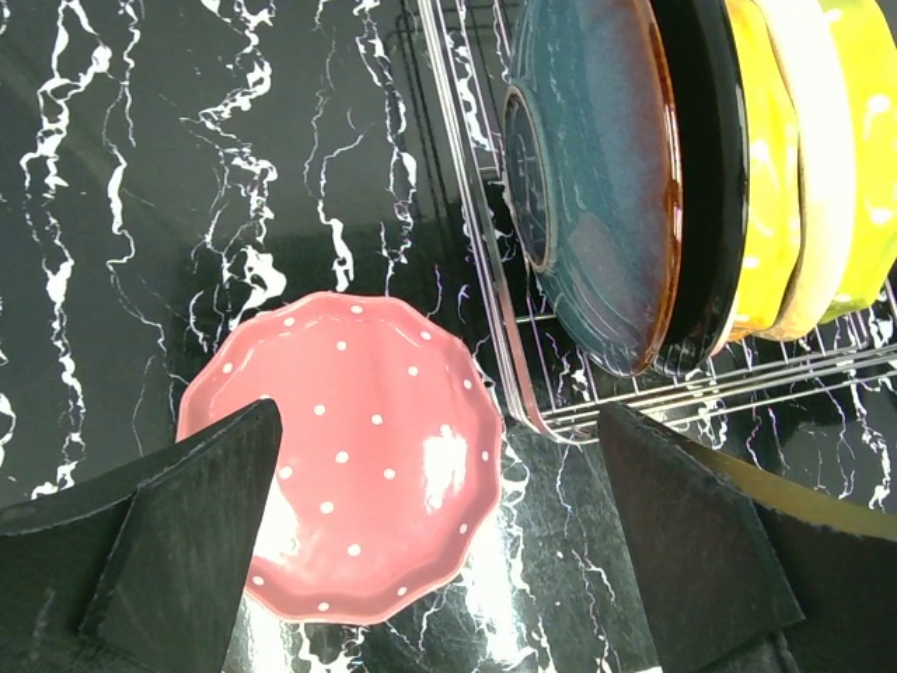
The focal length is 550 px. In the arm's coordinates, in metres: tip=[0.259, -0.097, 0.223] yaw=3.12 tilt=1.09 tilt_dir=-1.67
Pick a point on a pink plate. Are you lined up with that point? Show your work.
Pink plate: at (384, 487)
Where the gripper would land, going straight down: (394, 441)
Error right in the image: about -0.005 m
Error up in the image: about -0.028 m
Image right, in the arm's axes = (cos(yaw), sin(yaw)) = (cos(3.12), sin(3.12)) = (-1.000, 0.022)
Image up, in the arm's axes = (-sin(yaw), cos(yaw)) = (-0.022, -1.000)
Move = error right * image right + error up * image up = -0.005 * (-1.000, 0.022) + (-0.028) * (-0.022, -1.000) = (0.006, 0.028) m
Goal = tip + move = (0.259, -0.097) + (0.006, 0.028) = (0.265, -0.069) m
Length of the move = sqrt(0.006^2 + 0.028^2) = 0.029 m
Lined up (within 0.02 m)? 0.029 >= 0.02, so no
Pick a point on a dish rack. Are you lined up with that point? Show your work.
Dish rack: at (555, 391)
Where the gripper would land, going straight down: (394, 441)
Error right in the image: about 0.110 m
Error up in the image: about 0.036 m
Image right, in the arm's axes = (cos(yaw), sin(yaw)) = (cos(3.12), sin(3.12)) = (-1.000, 0.022)
Image up, in the arm's axes = (-sin(yaw), cos(yaw)) = (-0.022, -1.000)
Move = error right * image right + error up * image up = 0.110 * (-1.000, 0.022) + 0.036 * (-0.022, -1.000) = (-0.111, -0.034) m
Goal = tip + move = (0.259, -0.097) + (-0.111, -0.034) = (0.148, -0.131) m
Length of the move = sqrt((-0.111)^2 + (-0.034)^2) = 0.116 m
Lined up (within 0.02 m)? 0.116 >= 0.02, so no
